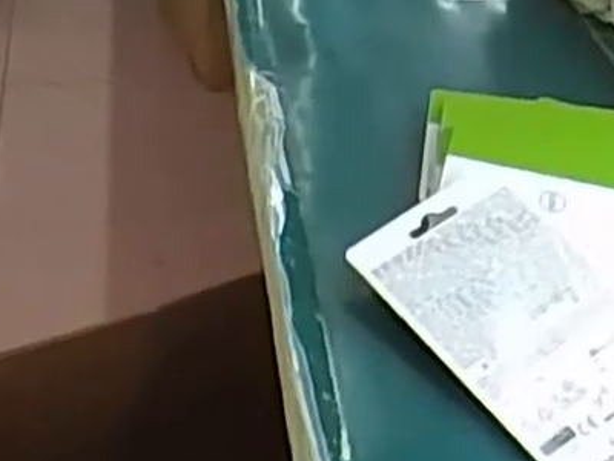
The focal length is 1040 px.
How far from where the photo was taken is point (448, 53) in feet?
2.583

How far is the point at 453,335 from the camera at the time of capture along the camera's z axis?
51.1 cm

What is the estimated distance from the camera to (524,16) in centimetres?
84.0

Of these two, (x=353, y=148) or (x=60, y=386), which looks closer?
(x=353, y=148)

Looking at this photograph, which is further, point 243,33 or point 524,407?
point 243,33

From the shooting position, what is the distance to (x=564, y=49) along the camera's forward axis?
0.779 meters

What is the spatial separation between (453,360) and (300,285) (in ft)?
0.329

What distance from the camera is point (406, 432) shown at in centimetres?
49.8

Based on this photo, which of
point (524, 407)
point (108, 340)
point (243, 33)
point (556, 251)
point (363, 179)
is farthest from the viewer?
point (108, 340)

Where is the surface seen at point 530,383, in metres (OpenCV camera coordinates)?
(0.106, 0.072, 0.493)

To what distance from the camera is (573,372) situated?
0.495 metres

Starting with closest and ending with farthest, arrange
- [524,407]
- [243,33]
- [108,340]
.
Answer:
[524,407] → [243,33] → [108,340]

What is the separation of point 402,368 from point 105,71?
1.475m

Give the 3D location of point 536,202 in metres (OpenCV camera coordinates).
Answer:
(0.126, -0.016, 0.571)

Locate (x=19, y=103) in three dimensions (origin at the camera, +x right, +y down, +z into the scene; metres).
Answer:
(-0.550, -0.242, 1.993)

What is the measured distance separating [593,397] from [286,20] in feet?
1.270

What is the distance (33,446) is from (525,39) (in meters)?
0.579

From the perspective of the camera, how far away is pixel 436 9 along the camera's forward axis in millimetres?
803

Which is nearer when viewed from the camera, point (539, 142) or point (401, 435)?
point (401, 435)

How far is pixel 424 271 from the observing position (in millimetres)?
537

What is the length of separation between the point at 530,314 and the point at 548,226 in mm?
61

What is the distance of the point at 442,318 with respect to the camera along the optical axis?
1.702 ft

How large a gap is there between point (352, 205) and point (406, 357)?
0.107m
